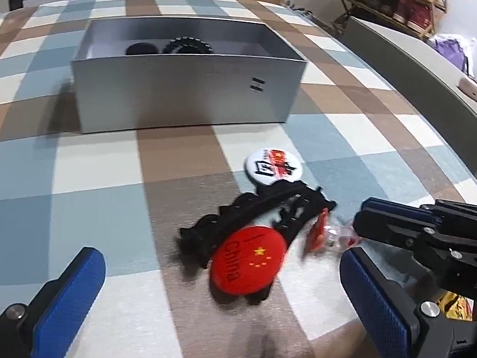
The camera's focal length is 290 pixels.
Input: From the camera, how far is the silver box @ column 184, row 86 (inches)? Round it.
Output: 8 inches
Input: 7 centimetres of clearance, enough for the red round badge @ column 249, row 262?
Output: yes
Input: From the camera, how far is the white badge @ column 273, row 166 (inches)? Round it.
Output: 8 inches
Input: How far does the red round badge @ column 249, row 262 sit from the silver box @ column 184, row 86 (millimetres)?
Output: 132 millimetres
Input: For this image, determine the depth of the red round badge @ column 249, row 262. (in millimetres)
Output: 137 millimetres
